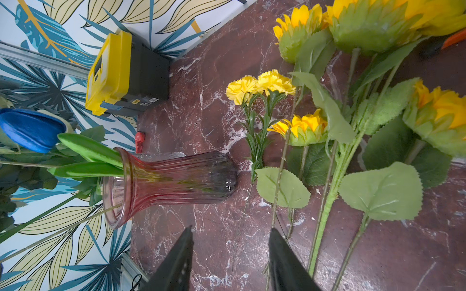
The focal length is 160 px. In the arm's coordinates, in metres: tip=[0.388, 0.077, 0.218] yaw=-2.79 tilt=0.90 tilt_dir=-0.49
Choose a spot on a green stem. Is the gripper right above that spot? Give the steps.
Green stem: at (366, 219)
Where the gripper would land: (316, 197)
Error right in the image ≈ 0.058 m
Error up in the image ≈ -0.021 m
Image right, in the arm's axes = (cos(yaw), sin(yaw)) = (cos(-2.79), sin(-2.79)) = (-0.939, -0.344)
Image up, in the arm's axes = (-sin(yaw), cos(yaw)) = (0.344, -0.939)
Move = error right × image right + error up × image up = 0.058 × (-0.939, -0.344) + (-0.021) × (0.344, -0.939) = (-0.062, 0.000) m
New position = tip + move = (0.388, 0.077) + (-0.062, 0.000) = (0.326, 0.077) m
Distance to move = √((-0.062)² + 0.000²) = 0.062 m
Lined up (within 0.02 m)? 0.062 ≥ 0.02, so no
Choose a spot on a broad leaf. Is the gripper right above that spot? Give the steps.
Broad leaf: at (340, 130)
Where the gripper would land: (316, 197)
Error right in the image ≈ 0.045 m
Error up in the image ≈ 0.079 m
Image right, in the arm's axes = (cos(yaw), sin(yaw)) = (cos(-2.79), sin(-2.79)) = (-0.939, -0.344)
Image up, in the arm's axes = (-sin(yaw), cos(yaw)) = (0.344, -0.939)
Move = error right × image right + error up × image up = 0.045 × (-0.939, -0.344) + 0.079 × (0.344, -0.939) = (-0.015, -0.090) m
New position = tip + move = (0.388, 0.077) + (-0.015, -0.090) = (0.373, -0.013) m
Distance to move = √((-0.015)² + (-0.090)²) = 0.091 m
Lined up (within 0.02 m)? 0.091 ≥ 0.02, so no
